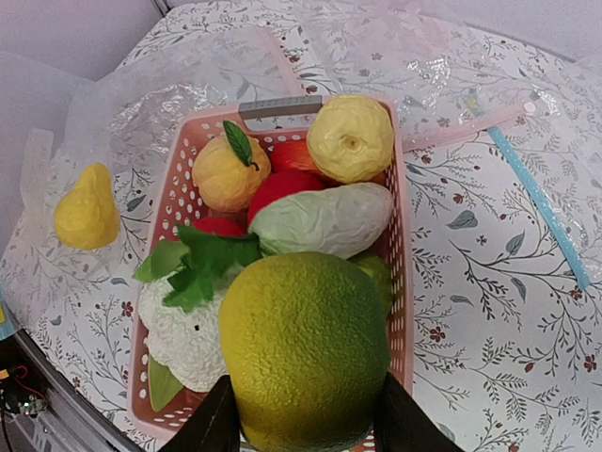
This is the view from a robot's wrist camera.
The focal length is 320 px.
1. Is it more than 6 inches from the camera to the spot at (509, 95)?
Yes
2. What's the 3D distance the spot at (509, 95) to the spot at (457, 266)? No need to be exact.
10 inches
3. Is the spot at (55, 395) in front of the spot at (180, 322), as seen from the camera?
No
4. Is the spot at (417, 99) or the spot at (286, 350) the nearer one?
The spot at (286, 350)
